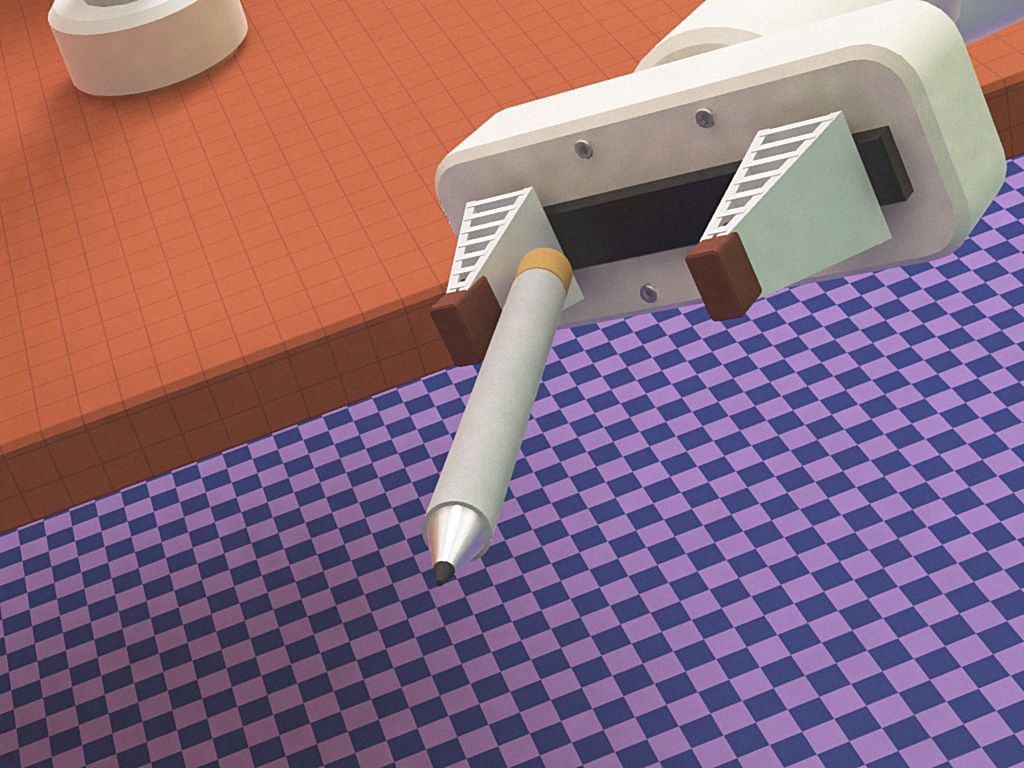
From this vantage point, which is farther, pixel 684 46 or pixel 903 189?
pixel 684 46

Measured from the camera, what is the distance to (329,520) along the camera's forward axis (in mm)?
1964

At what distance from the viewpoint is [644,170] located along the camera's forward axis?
0.454 metres

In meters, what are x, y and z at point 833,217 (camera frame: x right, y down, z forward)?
(0.068, -0.035, 0.413)

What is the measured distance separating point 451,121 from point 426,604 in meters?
1.165

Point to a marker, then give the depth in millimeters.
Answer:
(496, 416), 372 millimeters

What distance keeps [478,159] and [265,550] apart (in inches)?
59.32

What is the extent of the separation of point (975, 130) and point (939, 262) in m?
1.700

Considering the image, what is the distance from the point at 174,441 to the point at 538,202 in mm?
189

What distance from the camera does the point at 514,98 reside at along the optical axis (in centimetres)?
70.2

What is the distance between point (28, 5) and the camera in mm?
895

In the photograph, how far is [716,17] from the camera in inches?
18.44

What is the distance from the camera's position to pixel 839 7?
0.476m

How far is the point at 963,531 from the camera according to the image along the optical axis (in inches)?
68.28

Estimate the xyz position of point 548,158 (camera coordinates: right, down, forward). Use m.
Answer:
(0.009, -0.054, 0.466)

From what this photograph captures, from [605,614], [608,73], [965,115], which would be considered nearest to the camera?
[965,115]

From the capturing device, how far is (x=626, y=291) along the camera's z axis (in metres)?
0.475
